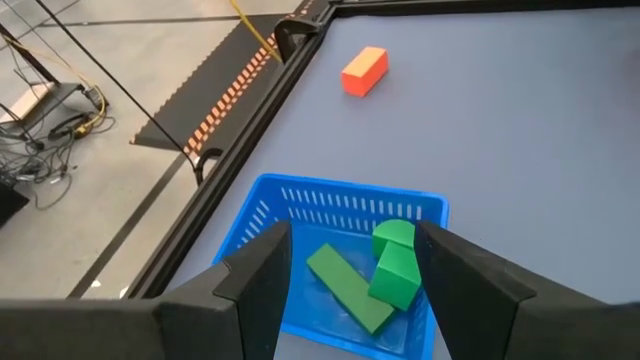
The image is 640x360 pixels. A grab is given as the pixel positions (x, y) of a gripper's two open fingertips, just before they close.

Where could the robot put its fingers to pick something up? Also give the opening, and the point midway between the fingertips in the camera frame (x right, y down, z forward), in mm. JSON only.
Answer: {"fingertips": [[335, 90], [397, 65]], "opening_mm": 86, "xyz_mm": [56, -133, 409]}

